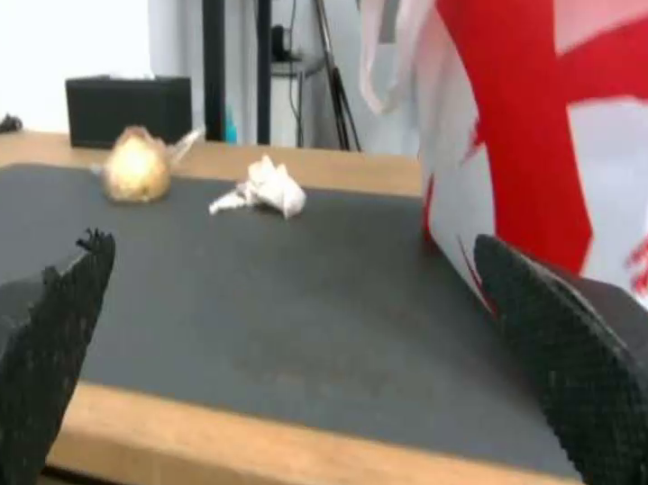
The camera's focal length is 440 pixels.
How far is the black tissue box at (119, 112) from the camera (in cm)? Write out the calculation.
Real span: about 23.0 cm
Edge pixels: (68, 112), (191, 112)
Span in pixels = 191 - 68 = 123 px
Depth = focal length * real span / span in pixels = 440 * 23.0 / 123 = 82.3 cm
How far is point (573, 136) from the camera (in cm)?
21.5
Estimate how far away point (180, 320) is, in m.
0.34
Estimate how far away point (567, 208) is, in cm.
22.4
